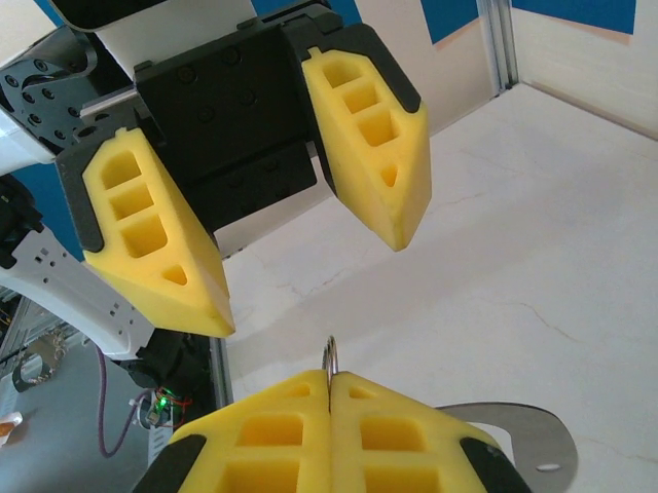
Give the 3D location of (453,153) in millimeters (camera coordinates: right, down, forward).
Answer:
(230, -168, 729)

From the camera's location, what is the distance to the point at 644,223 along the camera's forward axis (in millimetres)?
491

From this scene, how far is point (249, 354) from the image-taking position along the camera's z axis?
0.629 metres

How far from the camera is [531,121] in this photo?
69.5 centimetres

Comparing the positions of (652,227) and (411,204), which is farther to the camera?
(652,227)

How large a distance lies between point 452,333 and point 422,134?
441mm

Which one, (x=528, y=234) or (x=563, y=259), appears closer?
(x=563, y=259)

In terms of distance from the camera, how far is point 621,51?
556mm

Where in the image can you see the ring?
(331, 354)

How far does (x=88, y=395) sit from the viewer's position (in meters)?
0.727

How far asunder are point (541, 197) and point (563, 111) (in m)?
0.204

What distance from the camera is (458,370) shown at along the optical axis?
1.557ft

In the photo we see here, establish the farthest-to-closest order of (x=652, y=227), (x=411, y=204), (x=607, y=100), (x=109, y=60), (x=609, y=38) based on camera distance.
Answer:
(x=607, y=100)
(x=609, y=38)
(x=652, y=227)
(x=109, y=60)
(x=411, y=204)

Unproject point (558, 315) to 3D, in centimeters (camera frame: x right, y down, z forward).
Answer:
(26.9, 8.1, 46.5)

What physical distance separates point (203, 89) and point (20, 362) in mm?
1031

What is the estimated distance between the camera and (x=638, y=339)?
414 millimetres

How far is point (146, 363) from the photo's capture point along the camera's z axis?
0.528 meters

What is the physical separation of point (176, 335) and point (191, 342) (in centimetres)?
4.9
